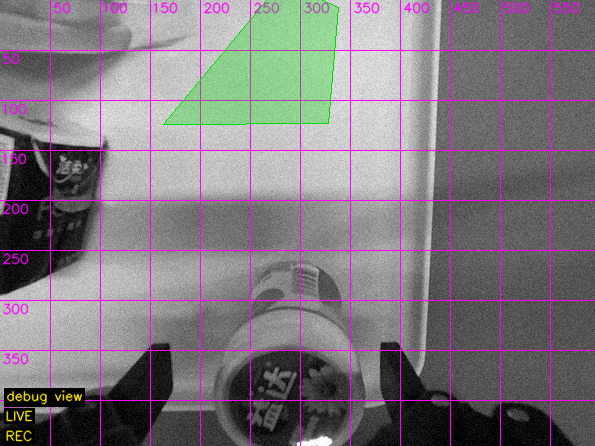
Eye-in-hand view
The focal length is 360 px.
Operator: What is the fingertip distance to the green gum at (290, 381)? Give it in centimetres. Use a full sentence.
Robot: Right now, the green gum at (290, 381) is 3.0cm from the gripper tips.
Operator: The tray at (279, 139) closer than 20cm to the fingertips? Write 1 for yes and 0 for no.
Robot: 1
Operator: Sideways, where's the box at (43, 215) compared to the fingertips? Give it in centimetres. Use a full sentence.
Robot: Measured sideways from the fingers, the position of the box at (43, 215) is 10.2cm to the left.
